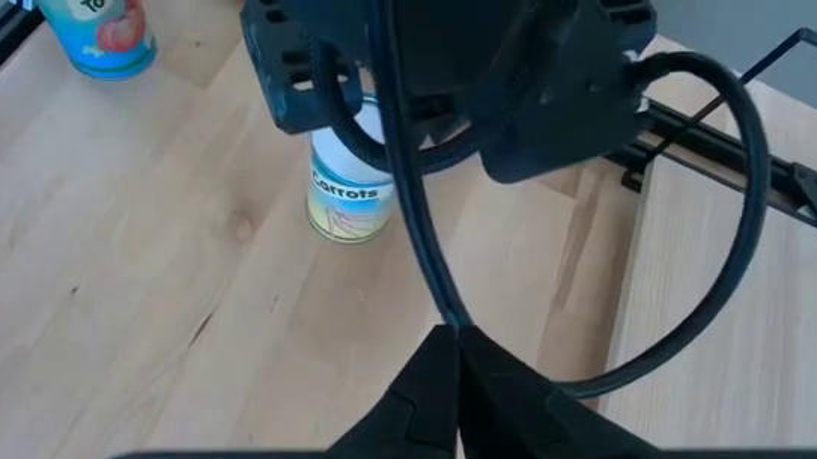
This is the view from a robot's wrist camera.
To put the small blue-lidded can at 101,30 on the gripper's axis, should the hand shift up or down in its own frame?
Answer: up
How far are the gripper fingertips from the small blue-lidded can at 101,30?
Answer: roughly 378 millimetres
